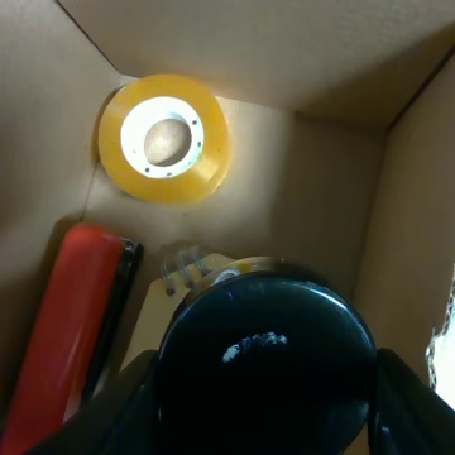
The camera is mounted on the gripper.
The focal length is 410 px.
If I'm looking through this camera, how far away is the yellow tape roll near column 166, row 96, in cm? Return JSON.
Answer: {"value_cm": 18.6}
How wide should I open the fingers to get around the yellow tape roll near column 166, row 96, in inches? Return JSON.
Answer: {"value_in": 2.3}
